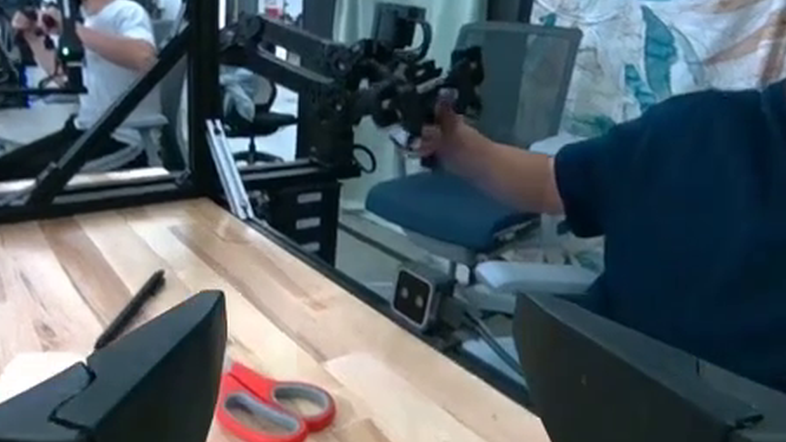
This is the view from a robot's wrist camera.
Tell me whether the scissors at x=252, y=396 is left or right of the end effector. -> Left, as far as I can tell.
Give the along-axis distance from the fingertip plane to the scissors at x=252, y=396. In centimetres, please. -> Close to 22 centimeters.
For alignment with the scissors at x=252, y=396, how much vertical motion in the tool frame does the gripper need? In centimetres, please. -> Offset is 19 centimeters down.
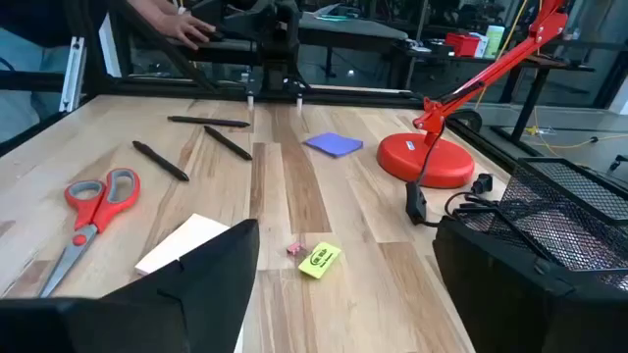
Tell me whether the scissors at x=99, y=207 is left or right of the end effector. -> Left, as far as I can tell.
Give the along-axis distance from the fingertip plane to the scissors at x=99, y=207. In centimetres, please. -> Close to 20 centimeters.
